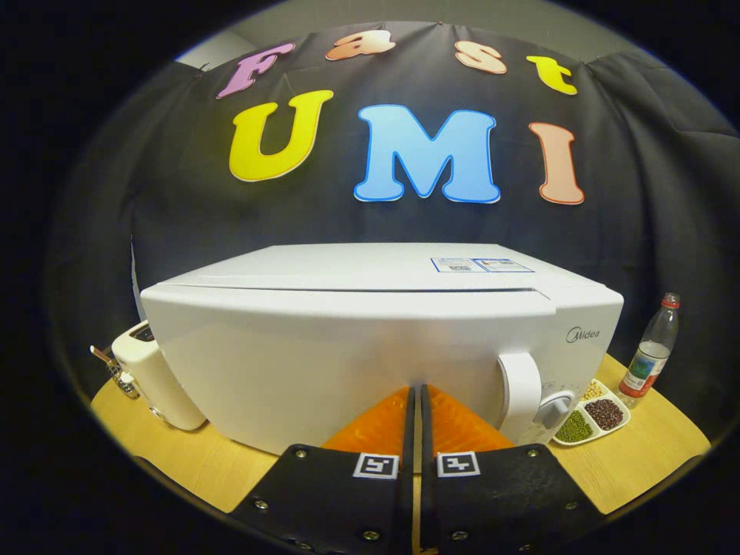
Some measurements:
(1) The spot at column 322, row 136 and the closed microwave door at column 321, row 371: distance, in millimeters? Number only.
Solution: 619
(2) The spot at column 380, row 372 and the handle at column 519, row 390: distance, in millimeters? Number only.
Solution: 78
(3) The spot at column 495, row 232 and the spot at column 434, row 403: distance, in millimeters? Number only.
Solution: 528
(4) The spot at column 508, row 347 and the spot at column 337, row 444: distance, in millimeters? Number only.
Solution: 106
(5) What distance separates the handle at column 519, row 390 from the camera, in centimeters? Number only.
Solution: 10.3
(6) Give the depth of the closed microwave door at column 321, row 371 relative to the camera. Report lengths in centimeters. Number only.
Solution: 13.9
